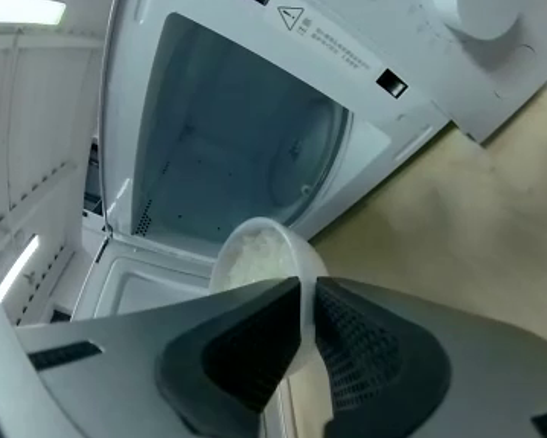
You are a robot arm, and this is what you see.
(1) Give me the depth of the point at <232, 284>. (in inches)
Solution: The camera is 6.9 inches from the point at <232, 284>.
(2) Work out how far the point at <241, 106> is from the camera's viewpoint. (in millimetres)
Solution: The point at <241, 106> sits about 392 millimetres away.
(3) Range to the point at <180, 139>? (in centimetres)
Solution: The depth is 42.7 centimetres.
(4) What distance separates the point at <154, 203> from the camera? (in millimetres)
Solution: Somewhere near 340 millimetres.
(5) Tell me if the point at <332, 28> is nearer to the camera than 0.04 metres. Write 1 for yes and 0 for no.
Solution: 0
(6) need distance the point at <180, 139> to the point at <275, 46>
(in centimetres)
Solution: 37.6 centimetres or so.
